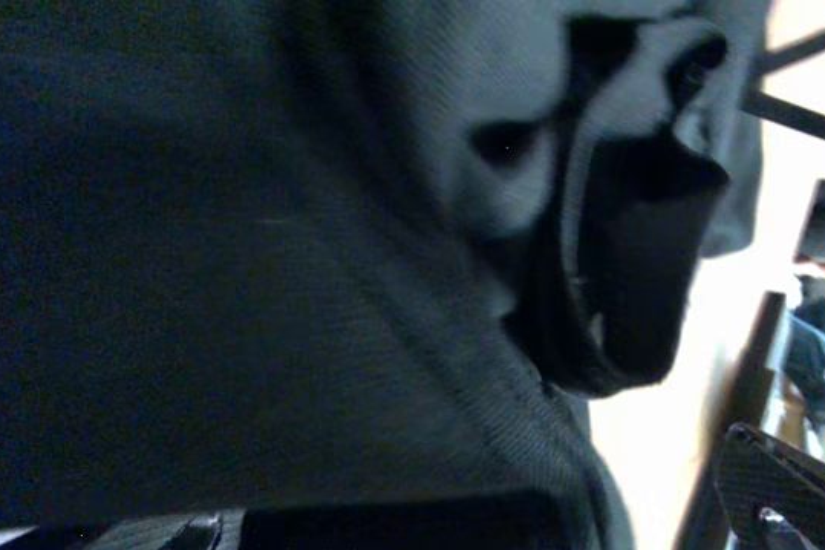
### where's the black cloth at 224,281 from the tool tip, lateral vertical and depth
3.9cm to the left / 3.8cm up / 0.3cm back.

